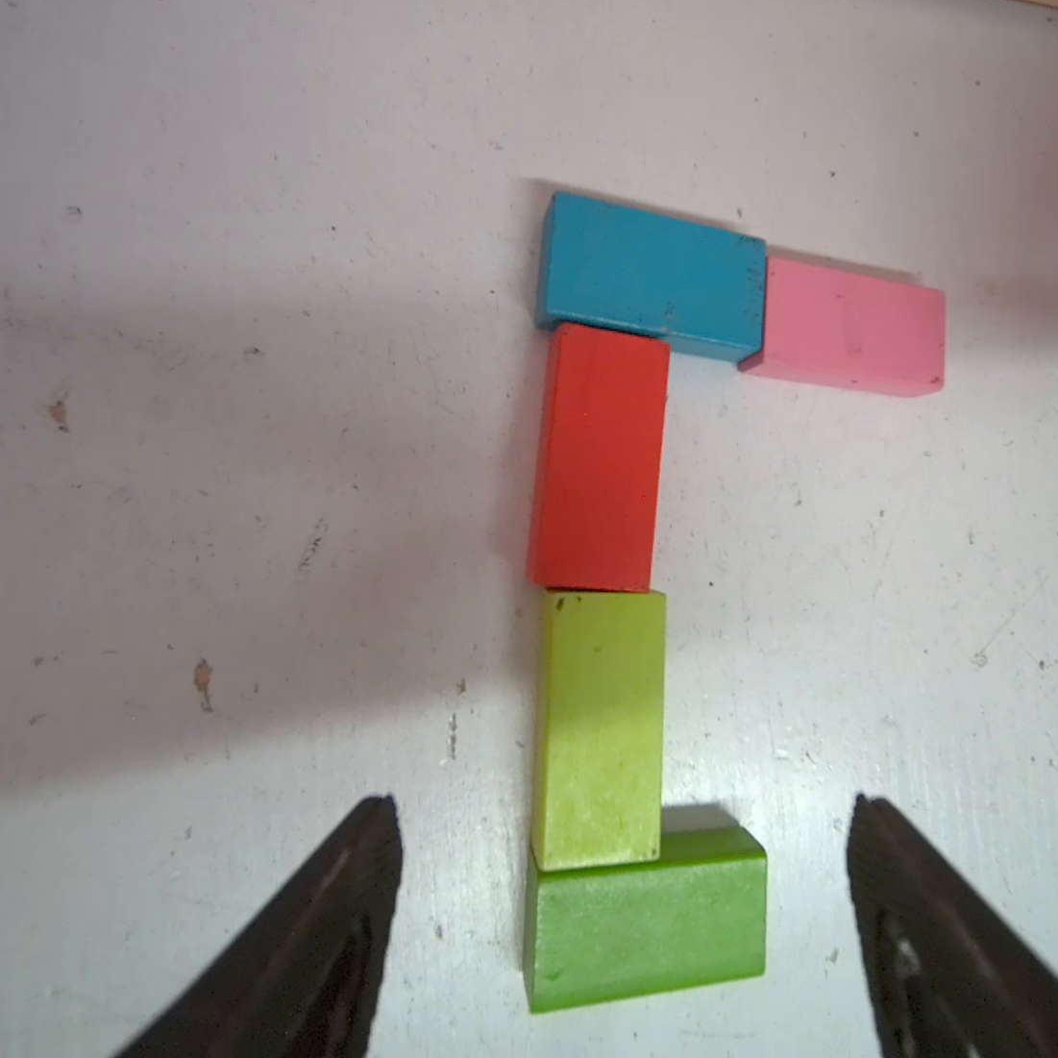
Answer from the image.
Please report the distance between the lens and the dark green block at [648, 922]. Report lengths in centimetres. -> 15cm.
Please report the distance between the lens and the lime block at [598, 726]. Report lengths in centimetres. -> 15cm.
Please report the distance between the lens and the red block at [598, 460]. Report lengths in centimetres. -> 16cm.
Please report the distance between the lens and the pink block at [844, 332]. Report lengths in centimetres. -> 18cm.
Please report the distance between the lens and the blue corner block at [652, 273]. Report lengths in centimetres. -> 16cm.
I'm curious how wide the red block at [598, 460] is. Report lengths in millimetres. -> 30mm.
